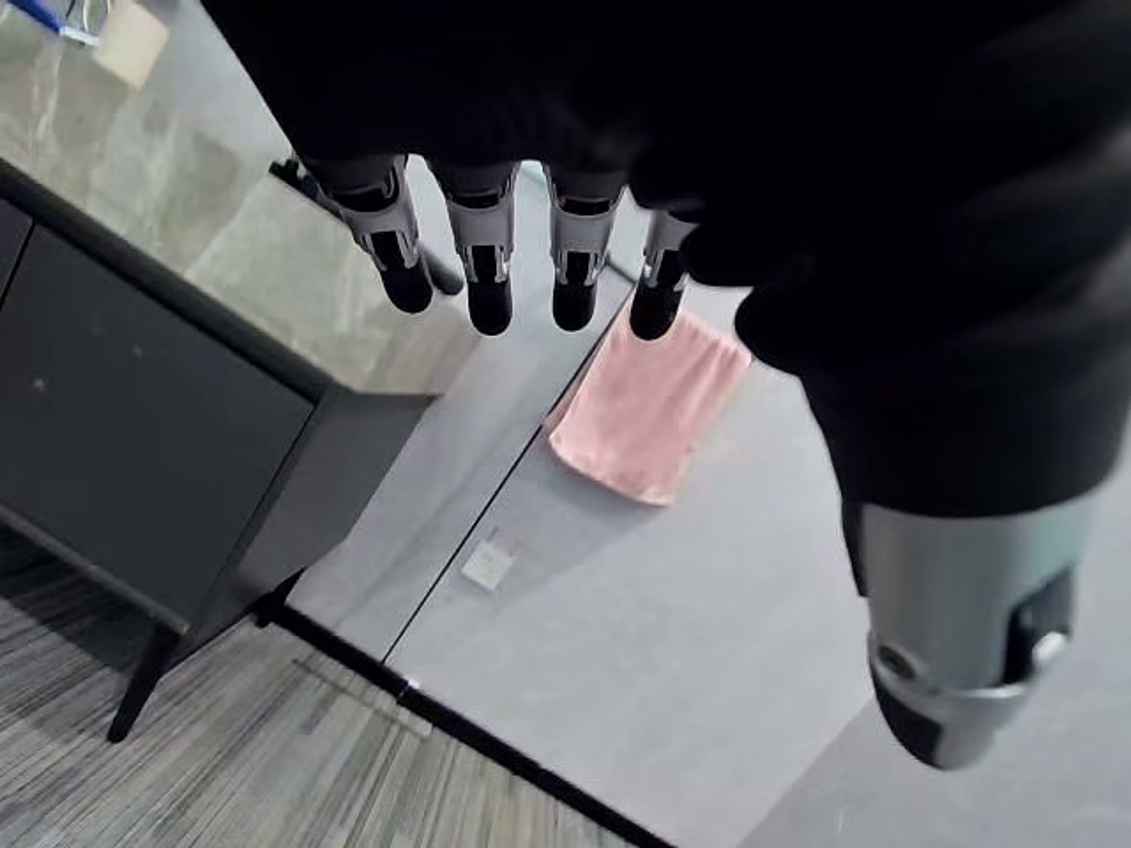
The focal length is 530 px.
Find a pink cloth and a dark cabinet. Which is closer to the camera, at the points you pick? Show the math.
Pink cloth: pixel (645, 403), depth ≈ 95.9 cm
Dark cabinet: pixel (159, 444), depth ≈ 55.0 cm
Compare the depths: 55.0 < 95.9
Closer: dark cabinet
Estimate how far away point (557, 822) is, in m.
1.061
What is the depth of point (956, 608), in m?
0.077
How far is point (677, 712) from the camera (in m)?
1.080
